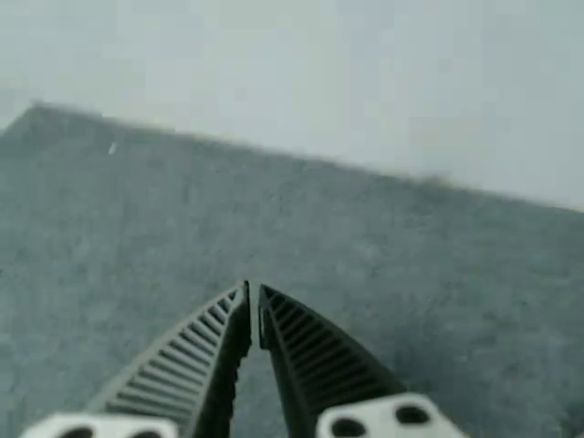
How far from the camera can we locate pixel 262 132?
1.514 ft

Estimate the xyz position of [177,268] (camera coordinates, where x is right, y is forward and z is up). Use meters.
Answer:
(-0.101, 0.364, -0.042)

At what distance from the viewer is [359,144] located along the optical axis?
1.455 feet

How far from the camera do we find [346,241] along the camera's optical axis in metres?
0.386

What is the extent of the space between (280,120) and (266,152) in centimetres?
4.2

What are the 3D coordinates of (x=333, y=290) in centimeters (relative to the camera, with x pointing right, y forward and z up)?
(3.6, 35.0, -5.9)

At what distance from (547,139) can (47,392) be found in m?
0.473

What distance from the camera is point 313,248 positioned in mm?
380

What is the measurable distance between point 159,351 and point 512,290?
0.339 metres

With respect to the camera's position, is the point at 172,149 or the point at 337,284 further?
the point at 172,149

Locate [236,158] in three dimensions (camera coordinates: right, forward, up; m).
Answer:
(-0.061, 0.459, 0.070)

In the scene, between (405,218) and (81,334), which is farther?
(405,218)

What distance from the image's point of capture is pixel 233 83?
1.381 ft

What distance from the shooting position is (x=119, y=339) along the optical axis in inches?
12.56

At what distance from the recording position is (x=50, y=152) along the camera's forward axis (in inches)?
17.95

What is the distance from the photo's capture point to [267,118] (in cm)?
44.5

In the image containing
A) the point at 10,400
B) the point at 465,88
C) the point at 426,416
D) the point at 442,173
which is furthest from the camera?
the point at 442,173

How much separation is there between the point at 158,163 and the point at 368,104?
0.756 ft

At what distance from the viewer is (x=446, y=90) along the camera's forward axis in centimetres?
37.9

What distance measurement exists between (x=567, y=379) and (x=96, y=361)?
348 millimetres

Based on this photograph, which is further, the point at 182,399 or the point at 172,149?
the point at 172,149

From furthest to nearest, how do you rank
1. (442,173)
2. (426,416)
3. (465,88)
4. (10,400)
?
(442,173) → (465,88) → (10,400) → (426,416)

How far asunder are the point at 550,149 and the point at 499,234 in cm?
9.8
